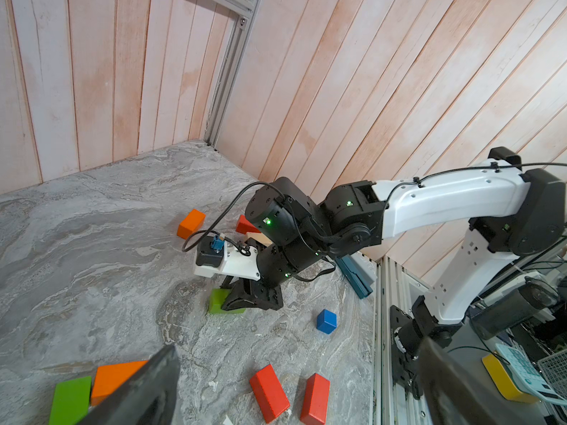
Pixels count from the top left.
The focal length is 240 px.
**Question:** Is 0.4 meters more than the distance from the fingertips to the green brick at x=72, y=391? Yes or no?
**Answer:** yes

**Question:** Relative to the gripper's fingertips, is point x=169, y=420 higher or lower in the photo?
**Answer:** lower

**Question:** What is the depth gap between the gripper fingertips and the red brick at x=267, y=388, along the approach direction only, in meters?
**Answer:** 0.142

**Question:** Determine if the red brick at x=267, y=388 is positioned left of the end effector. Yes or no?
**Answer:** yes

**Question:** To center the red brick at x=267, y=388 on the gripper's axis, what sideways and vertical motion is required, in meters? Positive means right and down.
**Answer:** -0.044, 0.278

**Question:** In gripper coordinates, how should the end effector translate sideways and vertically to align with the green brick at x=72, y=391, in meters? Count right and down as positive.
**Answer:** -0.237, 0.182

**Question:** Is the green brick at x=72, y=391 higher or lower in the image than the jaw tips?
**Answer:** lower

